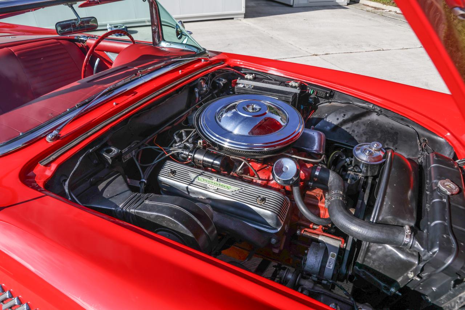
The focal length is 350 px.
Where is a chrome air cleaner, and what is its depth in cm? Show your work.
Pixel: (249, 125)
Edge pixels: (194, 121), (302, 128)
Apparent size = √((302 − 194)² + (128 − 121)²) = 108 px
Actual size ≈ 37.9 cm
Distance from the camera = focal length × actual size ÷ apparent size = 350 × 37.9 ÷ 108 = 122.8 cm
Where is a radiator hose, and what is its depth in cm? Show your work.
Pixel: (356, 222)
Edge pixels: (293, 187), (409, 246)
Apparent size = √((409 − 293)² + (246 − 187)²) = 130 px
Actual size ≈ 35.3 cm
Distance from the camera = focal length × actual size ÷ apparent size = 350 × 35.3 ÷ 130 = 95.0 cm
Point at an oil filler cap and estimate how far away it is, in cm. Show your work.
Pixel: (285, 171)
Edge pixels: (274, 180), (296, 162)
Apparent size = √((296 − 274)² + (180 − 162)²) = 28 px
Actual size ≈ 8.8 cm
Distance from the camera = focal length × actual size ÷ apparent size = 350 × 8.8 ÷ 28 = 110.0 cm
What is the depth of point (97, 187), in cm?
110.2
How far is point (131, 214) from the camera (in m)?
1.017
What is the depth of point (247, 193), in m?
1.133
